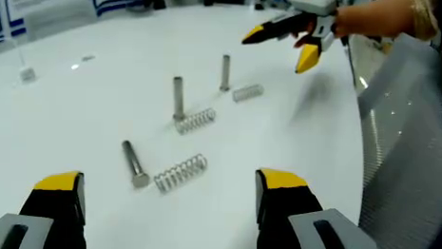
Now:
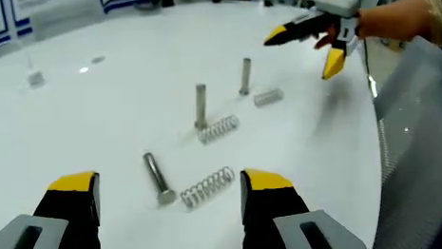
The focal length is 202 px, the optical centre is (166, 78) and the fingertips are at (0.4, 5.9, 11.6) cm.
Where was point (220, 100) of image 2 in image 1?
[200, 95]
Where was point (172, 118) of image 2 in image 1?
[152, 112]
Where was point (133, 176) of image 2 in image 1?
[114, 165]
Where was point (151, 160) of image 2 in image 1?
[129, 147]
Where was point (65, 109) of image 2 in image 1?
[54, 103]
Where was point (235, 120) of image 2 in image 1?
[212, 113]
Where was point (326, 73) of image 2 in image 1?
[299, 67]
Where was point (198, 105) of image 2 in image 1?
[176, 97]
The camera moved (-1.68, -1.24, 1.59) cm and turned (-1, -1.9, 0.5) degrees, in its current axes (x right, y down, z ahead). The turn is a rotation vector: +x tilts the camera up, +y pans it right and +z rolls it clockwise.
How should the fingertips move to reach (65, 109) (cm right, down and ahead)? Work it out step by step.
Match in image 1: (54, 103)
Lens distortion: too large to triangulate
Depth ≈ 30.0 cm
Right of the camera ≈ -16.7 cm
Down from the camera ≈ 5.1 cm
Offset = (right, down, depth) − fingertips = (-16.7, 5.1, 30.0) − (0.4, 5.9, 11.6) = (-17.1, -0.8, 18.4) cm
Is that point where the fingertips would close? no
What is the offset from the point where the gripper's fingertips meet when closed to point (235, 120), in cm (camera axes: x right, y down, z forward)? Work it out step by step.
Match in image 1: (212, 113)
Lens distortion: too large to triangulate
Depth ≈ 23.9 cm
Right of the camera ≈ 8.6 cm
Down from the camera ≈ 5.2 cm
Offset = (right, down, depth) − fingertips = (8.6, 5.2, 23.9) − (0.4, 5.9, 11.6) = (8.2, -0.7, 12.3) cm
Is that point where the fingertips would close? no
